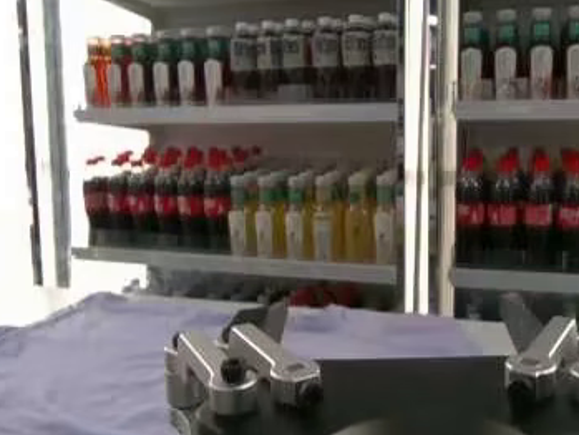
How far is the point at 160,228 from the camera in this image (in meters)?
1.465

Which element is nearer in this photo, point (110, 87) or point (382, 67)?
point (382, 67)

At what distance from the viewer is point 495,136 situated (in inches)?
54.89

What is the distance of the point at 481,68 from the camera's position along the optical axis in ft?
3.706

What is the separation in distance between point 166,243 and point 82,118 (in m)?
0.408

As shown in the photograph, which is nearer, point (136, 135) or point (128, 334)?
point (128, 334)

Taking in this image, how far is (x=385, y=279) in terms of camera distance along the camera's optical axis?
1205 mm

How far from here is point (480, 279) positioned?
112.0 centimetres

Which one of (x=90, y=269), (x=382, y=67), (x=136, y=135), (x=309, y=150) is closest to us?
(x=382, y=67)

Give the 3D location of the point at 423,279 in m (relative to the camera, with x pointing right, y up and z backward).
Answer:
(0.270, -0.124, -1.080)

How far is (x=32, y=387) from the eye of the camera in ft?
1.888

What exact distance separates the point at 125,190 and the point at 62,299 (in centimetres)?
67.6

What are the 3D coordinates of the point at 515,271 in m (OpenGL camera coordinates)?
(0.470, -0.114, -1.094)

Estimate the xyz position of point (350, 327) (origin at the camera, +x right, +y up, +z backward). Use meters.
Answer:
(0.076, -0.132, -0.664)

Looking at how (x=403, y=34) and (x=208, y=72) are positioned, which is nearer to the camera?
(x=403, y=34)

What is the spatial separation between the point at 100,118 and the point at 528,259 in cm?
112.2

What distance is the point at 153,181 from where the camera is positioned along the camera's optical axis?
1.465 m

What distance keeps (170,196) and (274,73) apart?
15.86 inches

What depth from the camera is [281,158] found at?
5.324ft

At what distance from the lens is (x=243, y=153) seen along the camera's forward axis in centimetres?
149.2

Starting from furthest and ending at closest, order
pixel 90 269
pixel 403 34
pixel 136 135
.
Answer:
1. pixel 90 269
2. pixel 136 135
3. pixel 403 34

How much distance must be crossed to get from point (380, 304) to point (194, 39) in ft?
2.666

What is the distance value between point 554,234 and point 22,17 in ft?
4.445
